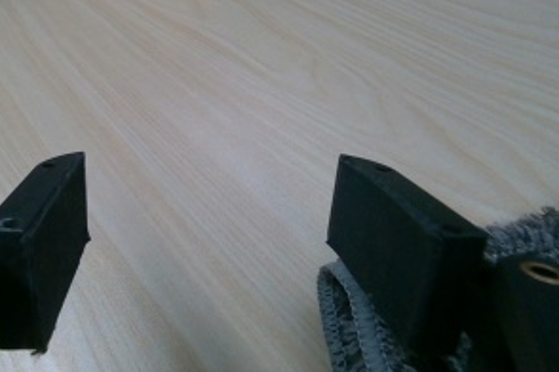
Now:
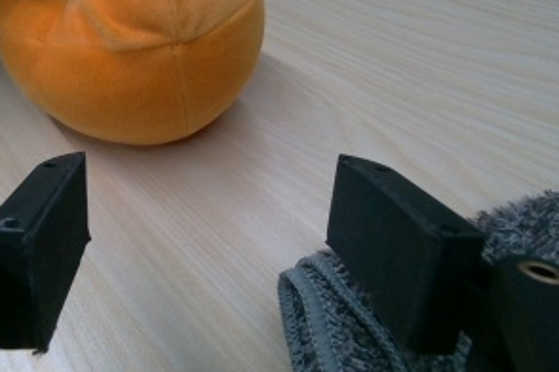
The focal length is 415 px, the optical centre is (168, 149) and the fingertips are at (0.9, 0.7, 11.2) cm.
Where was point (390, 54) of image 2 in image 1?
[437, 30]
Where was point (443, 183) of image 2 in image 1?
[497, 173]
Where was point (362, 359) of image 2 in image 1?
[414, 366]
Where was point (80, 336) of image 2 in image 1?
[102, 324]
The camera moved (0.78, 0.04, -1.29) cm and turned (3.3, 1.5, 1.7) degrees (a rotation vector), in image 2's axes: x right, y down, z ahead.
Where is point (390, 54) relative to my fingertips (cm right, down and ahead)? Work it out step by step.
In image 1: (437, 30)
Lens distortion: small
Corrected for the turn = (437, 30) rotated by (-3.3, -1.5, -1.7) degrees = (415, 50)
Disparity in x = 415 - 390 = 25 px
Pixels from centre = 415 - 168 = 247 px
Depth = (focal length * move right - pixels from centre * move ahead) / disparity = (415 * 0.78 - 247 * (-1.29)) / 25 = (323.7 - (-318.63)) / 25 = 642.33 / 25 = 25.7 cm
Right of the camera: about 13.9 cm
Down from the camera: about -6.0 cm
Offset = (right, down, depth) - fingertips = (13.9, -6.0, 25.7) - (0.9, 0.7, 11.2) = (13.0, -6.7, 14.5) cm
Between the fingers? no
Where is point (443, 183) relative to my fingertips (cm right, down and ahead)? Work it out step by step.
In image 1: (497, 173)
Lens distortion: small
Corrected for the turn = (497, 173) rotated by (-3.3, -1.5, -1.7) degrees = (482, 187)
Disparity in x = 482 - 443 = 39 px
Pixels from centre = 482 - 168 = 314 px
Depth = (focal length * move right - pixels from centre * move ahead) / disparity = (415 * 0.78 - 314 * (-1.29)) / 39 = (323.7 - (-405.06)) / 39 = 728.76 / 39 = 18.7 cm
Right of the camera = (x - centre x) * depth / focal length = (443 - 168) * 18.7 / 415 = 12.4 cm
Down from the camera = (y - centre y) * depth / focal length = (183 - 149) * 18.7 / 415 = 1.5 cm
Offset = (right, down, depth) - fingertips = (12.4, 1.5, 18.7) - (0.9, 0.7, 11.2) = (11.5, 0.8, 7.5) cm
Between the fingers? no
